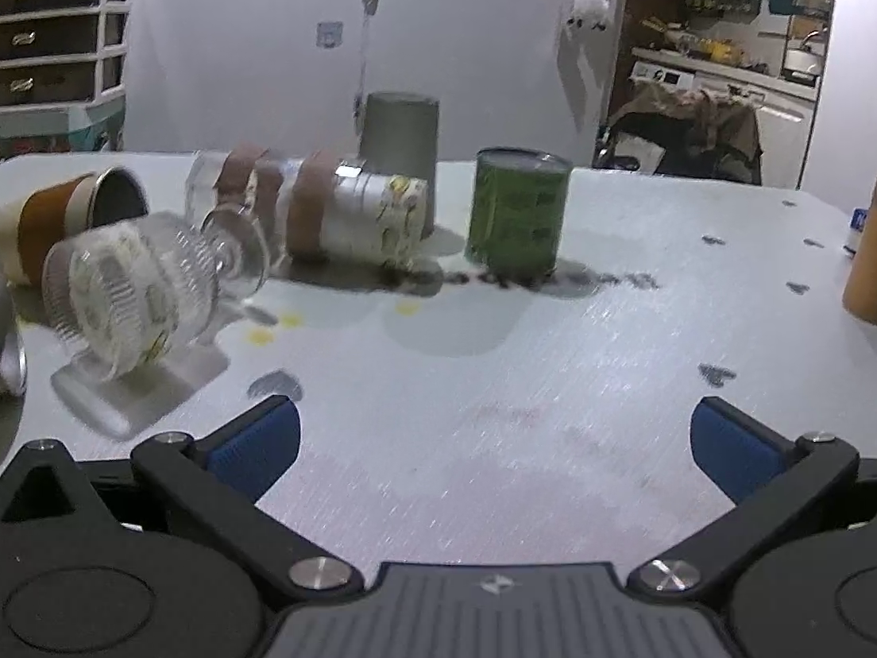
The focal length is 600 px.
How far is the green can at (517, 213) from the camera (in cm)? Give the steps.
Real span ≈ 6.8 cm
Edges: (473, 206), (562, 220)
Span in pixels = √((562 - 473)² + (220 - 206)²) = 90 px
Depth = focal length × real span / span in pixels = 600 × 6.8 / 90 = 45.3 cm
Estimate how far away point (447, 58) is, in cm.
128.4
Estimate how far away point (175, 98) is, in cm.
116.0
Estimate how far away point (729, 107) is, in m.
1.44
